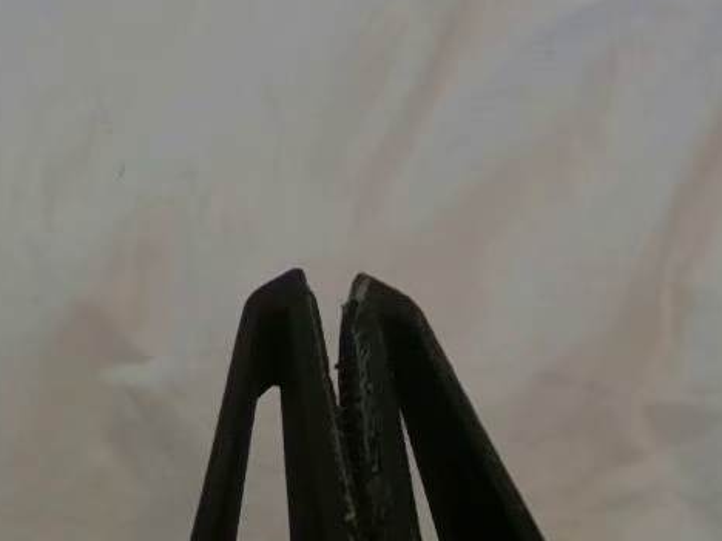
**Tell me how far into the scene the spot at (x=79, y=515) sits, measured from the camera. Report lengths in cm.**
28.6 cm

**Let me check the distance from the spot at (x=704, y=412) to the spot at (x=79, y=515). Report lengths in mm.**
186 mm

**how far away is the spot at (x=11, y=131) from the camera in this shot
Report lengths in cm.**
32.5 cm

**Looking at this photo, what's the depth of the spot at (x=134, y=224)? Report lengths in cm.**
31.0 cm

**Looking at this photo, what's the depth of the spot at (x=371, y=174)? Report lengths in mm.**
330 mm

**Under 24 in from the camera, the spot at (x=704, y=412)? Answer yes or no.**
yes

